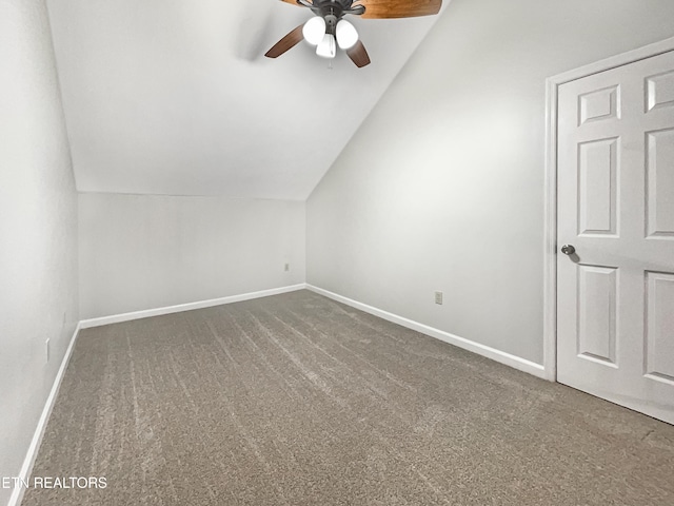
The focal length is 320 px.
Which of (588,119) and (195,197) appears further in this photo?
(195,197)

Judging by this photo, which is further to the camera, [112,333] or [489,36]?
[112,333]

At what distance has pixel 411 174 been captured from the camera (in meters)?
3.09

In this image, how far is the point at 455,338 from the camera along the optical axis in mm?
2734

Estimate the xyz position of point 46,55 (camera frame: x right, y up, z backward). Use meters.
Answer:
(-1.74, 1.18, -1.88)

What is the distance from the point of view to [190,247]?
3.94 meters

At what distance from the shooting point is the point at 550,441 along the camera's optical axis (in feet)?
5.08

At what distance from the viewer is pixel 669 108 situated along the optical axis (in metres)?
1.62

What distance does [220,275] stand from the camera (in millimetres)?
4188

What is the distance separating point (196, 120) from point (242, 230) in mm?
1691

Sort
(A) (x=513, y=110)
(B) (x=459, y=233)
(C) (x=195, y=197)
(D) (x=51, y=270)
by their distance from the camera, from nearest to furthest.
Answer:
(D) (x=51, y=270) < (A) (x=513, y=110) < (B) (x=459, y=233) < (C) (x=195, y=197)

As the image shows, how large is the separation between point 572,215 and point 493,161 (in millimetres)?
677

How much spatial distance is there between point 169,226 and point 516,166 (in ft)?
12.0

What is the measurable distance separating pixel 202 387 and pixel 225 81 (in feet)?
7.98

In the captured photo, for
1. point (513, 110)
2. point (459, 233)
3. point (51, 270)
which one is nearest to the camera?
point (51, 270)

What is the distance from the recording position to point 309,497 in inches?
48.7

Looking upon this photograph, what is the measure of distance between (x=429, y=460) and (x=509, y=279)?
57.5 inches

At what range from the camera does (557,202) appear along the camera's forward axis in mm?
2055

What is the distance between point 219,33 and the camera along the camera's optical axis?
2.34 meters

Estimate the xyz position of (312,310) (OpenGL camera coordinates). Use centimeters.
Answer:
(-30, -70, -382)

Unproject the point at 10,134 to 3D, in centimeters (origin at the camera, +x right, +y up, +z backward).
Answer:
(-129, 47, -124)

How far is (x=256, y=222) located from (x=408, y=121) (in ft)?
8.09
